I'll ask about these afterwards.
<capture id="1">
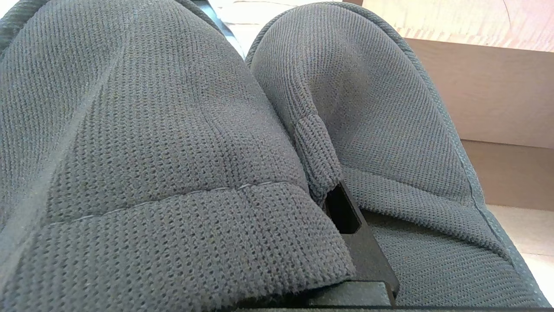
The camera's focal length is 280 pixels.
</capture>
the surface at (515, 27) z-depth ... 0.50 metres
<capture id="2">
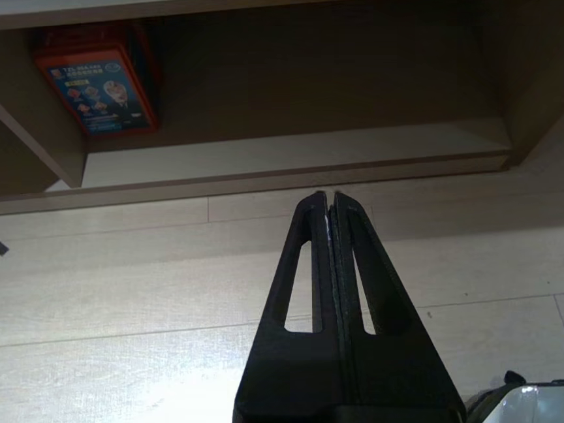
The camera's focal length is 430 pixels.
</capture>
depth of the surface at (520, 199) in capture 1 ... 1.02 metres
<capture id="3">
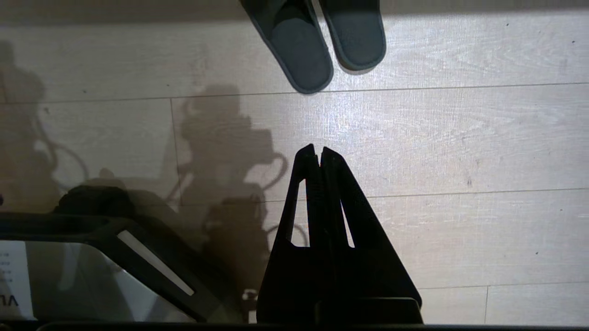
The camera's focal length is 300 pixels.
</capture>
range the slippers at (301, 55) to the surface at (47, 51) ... 0.43 metres
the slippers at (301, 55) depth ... 0.49 metres
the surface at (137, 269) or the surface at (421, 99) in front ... the surface at (137, 269)
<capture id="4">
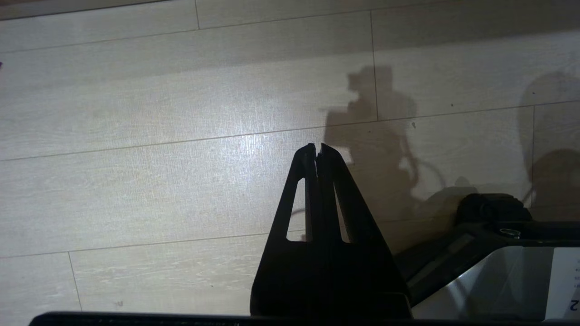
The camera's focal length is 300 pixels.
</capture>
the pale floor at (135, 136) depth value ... 0.55 metres
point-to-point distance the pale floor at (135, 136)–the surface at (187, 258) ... 0.26 metres
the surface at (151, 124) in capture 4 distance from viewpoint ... 0.54 metres
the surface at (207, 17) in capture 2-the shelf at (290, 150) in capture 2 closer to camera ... the shelf at (290, 150) in capture 2
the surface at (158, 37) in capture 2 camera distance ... 0.88 metres
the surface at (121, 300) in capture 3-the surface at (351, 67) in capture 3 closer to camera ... the surface at (121, 300) in capture 3
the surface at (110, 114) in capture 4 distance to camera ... 0.54 metres
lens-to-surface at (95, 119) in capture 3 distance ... 0.52 metres
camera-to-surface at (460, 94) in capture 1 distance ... 1.10 metres
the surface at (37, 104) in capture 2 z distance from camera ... 0.64 metres
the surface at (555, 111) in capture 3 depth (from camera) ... 0.53 metres
